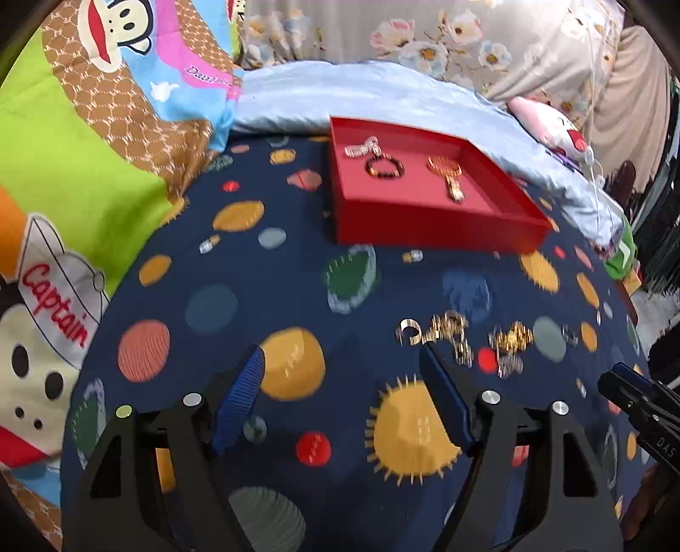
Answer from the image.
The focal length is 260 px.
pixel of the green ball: Not visible
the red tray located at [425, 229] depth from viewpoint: 0.22 m
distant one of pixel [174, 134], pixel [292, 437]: Pixel [174, 134]
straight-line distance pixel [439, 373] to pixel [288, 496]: 0.11 m
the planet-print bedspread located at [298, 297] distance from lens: 0.19 m
